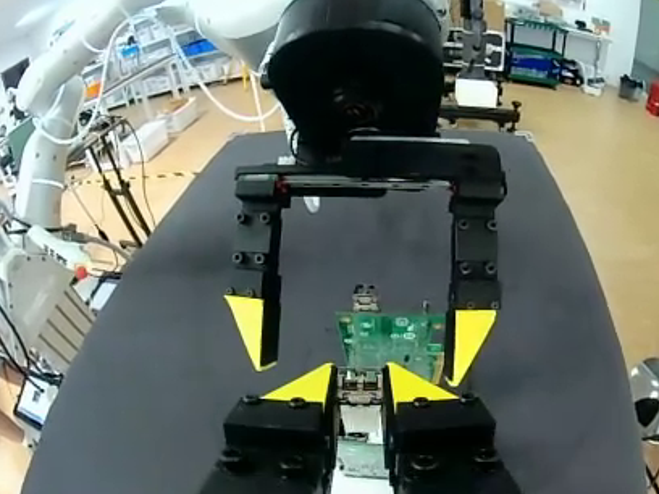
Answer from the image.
(1) Which is the more distant of point (364, 178) and point (220, 372)? Reply in plain English.
Solution: The farther one is point (220, 372).
(2) What depth would a depth sensor at the camera report for point (109, 129)? Give it in cm. Reply in plain English.
Solution: Somewhere near 121.1 cm.
(3) I need the actual distance from point (147, 305) to point (149, 218), not the on-screen one. Give it in cm. Reply in plain English.
Solution: approx 186.4 cm
(4) Would point (247, 288) be farther from the viewpoint than point (118, 233)?
Solution: No
(5) Point (147, 305) vs point (149, 218), which is nearer the lens? Reply in plain English.
Solution: I'd say point (147, 305).
(6) Calculate the distance from point (220, 372) to point (118, 233). Give it in cm. Reply in plain English.
Solution: Around 208.5 cm, point to point.
